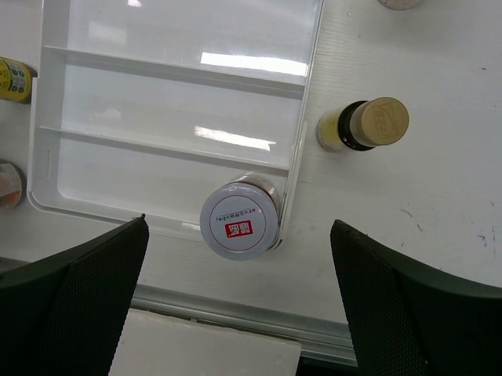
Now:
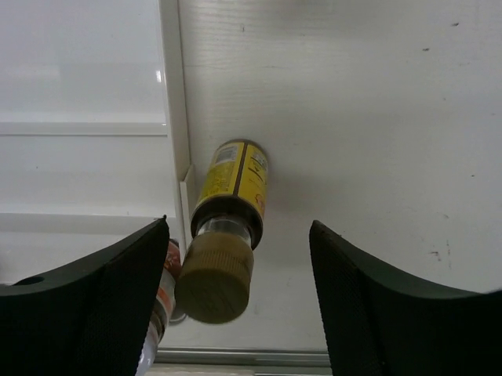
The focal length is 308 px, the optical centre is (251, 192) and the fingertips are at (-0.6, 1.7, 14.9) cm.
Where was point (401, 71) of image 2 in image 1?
[465, 82]
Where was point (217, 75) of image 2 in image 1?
[335, 63]
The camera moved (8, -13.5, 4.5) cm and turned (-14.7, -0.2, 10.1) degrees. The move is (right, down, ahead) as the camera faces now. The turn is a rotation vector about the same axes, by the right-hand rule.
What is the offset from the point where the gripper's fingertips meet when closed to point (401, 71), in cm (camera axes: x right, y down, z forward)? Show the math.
Match in image 1: (465, 82)
Lens distortion: small
Corrected for the turn = (465, 82) rotated by (14.7, 0.2, -10.1) degrees = (467, -64)
Shift in y = -64 − 71 = -135 px
Pixels from centre = -64 − 192 = -256 px
Depth = (focal length × move down − pixels from centre × move ahead) / shift = (308 × (-13.5) − (-256) × 4.5) / (-135) = (-4158 − (-1152)) / (-135) = -3006 / (-135) = 22.3 cm
Right of the camera ≈ 11.1 cm
Down from the camera ≈ -8.9 cm
From the fingertips = (right, down, depth) − fingertips = (11.1, -8.9, 22.3) − (-0.6, 1.7, 14.9) = (11.7, -10.6, 7.4) cm
Between the fingers? no
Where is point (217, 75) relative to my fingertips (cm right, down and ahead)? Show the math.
Match in image 1: (335, 63)
Lens distortion: small
Corrected for the turn = (335, 63) rotated by (14.7, 0.2, -10.1) degrees = (315, -60)
Shift in y = -60 − 75 = -135 px
Pixels from centre = -60 − 192 = -252 px
Depth = (focal length × move down − pixels from centre × move ahead) / shift = (308 × (-13.5) − (-252) × 4.5) / (-135) = (-4158 − (-1134)) / (-135) = -3024 / (-135) = 22.4 cm
Right of the camera = (x − centre x) × depth / focal length = (217 − 251) × 22.4 / 308 = -2.5 cm
Down from the camera = (y − centre y) × depth / focal length = (75 − 192) × 22.4 / 308 = -8.5 cm
From the fingertips = (right, down, depth) − fingertips = (-2.5, -8.5, 22.4) − (-0.6, 1.7, 14.9) = (-1.9, -10.2, 7.5) cm
Between the fingers? no
